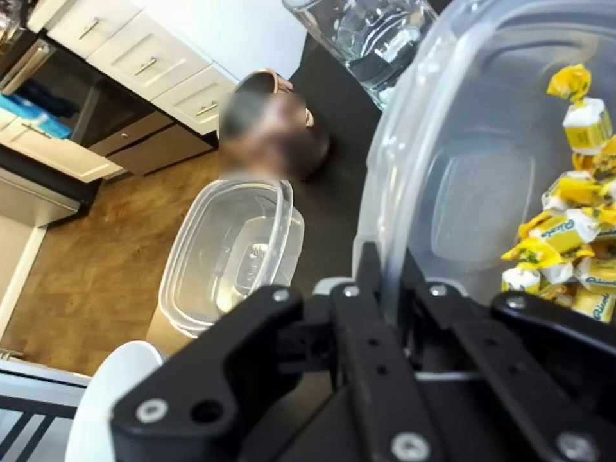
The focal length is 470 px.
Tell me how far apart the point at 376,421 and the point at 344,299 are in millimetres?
50

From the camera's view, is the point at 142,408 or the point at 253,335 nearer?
the point at 142,408

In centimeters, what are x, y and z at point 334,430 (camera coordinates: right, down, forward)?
(0.5, 3.5, 8.3)

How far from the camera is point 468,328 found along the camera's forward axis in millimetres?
103

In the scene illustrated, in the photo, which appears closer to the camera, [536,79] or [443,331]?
[443,331]

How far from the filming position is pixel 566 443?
7.1 cm

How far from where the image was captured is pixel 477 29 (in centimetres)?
14.9

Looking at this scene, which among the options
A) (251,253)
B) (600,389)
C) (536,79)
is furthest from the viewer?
(251,253)

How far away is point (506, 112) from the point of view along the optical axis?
0.200 metres

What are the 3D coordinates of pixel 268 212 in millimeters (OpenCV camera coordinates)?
(-52, -25, 611)

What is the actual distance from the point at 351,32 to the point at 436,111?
0.318m

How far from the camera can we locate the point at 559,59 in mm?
187

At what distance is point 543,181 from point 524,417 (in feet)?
0.533

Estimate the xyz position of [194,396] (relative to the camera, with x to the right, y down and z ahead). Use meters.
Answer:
(-0.021, 0.031, 0.088)

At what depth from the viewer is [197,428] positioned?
0.086 meters

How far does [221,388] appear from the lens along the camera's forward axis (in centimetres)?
9.1

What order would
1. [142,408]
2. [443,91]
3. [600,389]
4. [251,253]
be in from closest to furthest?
[142,408] → [600,389] → [443,91] → [251,253]

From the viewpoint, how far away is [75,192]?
3.657 m

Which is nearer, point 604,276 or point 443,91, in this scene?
point 443,91

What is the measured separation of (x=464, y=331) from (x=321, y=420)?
0.038m

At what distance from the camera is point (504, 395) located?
0.083 meters

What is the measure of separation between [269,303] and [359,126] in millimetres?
463

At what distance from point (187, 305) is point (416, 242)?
0.473 m
